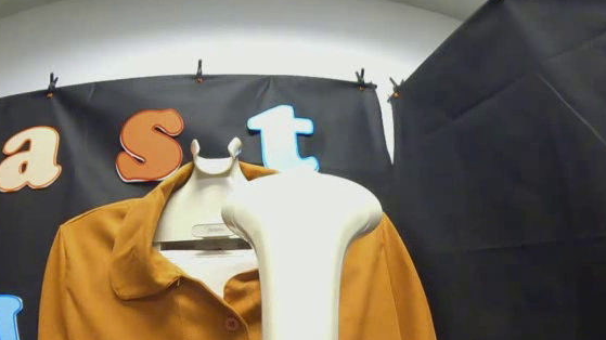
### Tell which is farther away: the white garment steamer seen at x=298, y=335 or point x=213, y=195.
point x=213, y=195

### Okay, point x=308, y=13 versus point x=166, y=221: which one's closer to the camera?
point x=166, y=221

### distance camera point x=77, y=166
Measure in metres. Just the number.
0.88

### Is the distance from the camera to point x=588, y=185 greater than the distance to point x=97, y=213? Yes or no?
Yes

